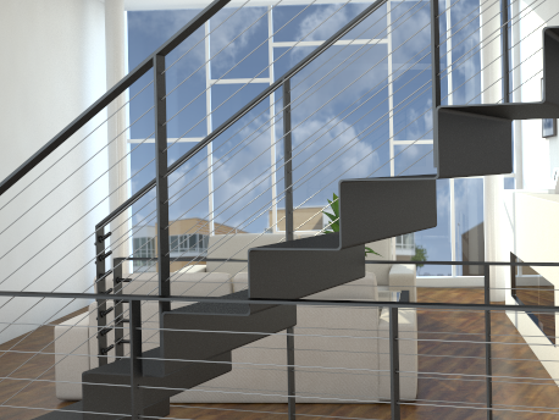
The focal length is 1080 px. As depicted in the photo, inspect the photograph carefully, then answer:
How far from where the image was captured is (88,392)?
293 cm

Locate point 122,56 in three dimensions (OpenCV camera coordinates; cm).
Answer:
(-120, -118, 830)

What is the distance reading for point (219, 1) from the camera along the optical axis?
8.88ft

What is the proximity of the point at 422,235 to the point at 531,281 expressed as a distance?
309cm

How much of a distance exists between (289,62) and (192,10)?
0.96 meters

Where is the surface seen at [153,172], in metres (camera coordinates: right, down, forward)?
(-1.09, -0.32, 9.35)

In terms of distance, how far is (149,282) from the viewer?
4850 mm

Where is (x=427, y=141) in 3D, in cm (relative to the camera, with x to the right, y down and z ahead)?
(124, -58, 904)

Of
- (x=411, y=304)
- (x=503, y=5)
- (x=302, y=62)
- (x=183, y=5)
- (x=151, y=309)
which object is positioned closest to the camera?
(x=411, y=304)

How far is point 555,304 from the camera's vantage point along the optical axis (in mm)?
4959

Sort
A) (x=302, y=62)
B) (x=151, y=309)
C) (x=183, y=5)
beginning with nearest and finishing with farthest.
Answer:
1. (x=302, y=62)
2. (x=151, y=309)
3. (x=183, y=5)

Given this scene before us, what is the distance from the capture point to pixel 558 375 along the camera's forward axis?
494cm

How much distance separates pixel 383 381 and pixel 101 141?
470 centimetres

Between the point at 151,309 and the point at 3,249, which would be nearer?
the point at 151,309

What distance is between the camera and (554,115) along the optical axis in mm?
3060

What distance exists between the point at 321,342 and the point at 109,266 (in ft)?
14.9

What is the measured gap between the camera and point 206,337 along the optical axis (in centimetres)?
303

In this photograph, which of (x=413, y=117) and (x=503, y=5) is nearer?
(x=503, y=5)

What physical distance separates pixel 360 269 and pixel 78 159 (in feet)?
16.4

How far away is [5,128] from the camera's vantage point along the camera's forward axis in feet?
21.9

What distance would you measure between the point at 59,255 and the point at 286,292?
5010 mm

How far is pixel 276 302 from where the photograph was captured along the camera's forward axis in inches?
103

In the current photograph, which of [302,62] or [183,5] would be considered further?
[183,5]
